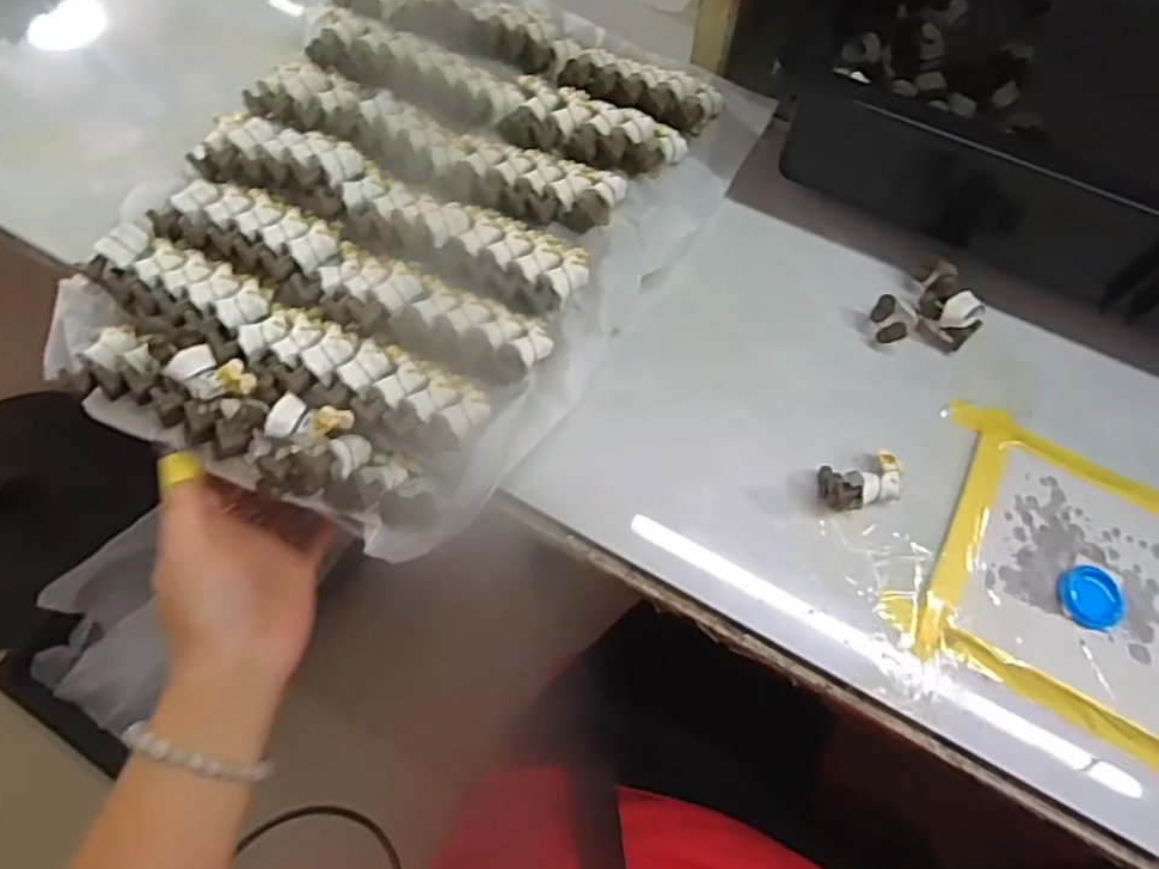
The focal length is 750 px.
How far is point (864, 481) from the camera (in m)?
0.37
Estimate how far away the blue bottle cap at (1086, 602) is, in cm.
36.9
